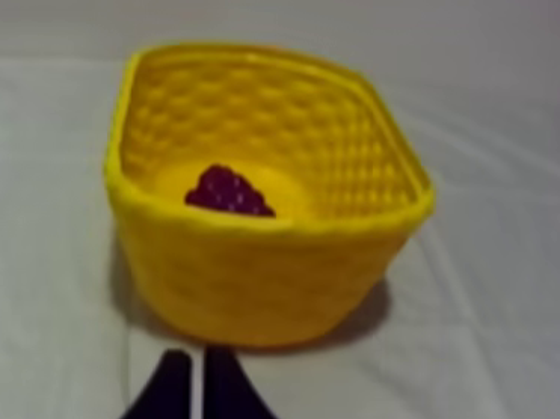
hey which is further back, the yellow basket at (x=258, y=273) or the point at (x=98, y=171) the point at (x=98, y=171)
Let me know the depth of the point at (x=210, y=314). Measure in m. 0.317 m
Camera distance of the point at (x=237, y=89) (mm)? 456 mm
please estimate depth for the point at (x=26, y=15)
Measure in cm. 57.9 cm
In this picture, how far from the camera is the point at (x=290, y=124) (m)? 0.473 m
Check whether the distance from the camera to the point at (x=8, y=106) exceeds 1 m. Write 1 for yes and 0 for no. 0
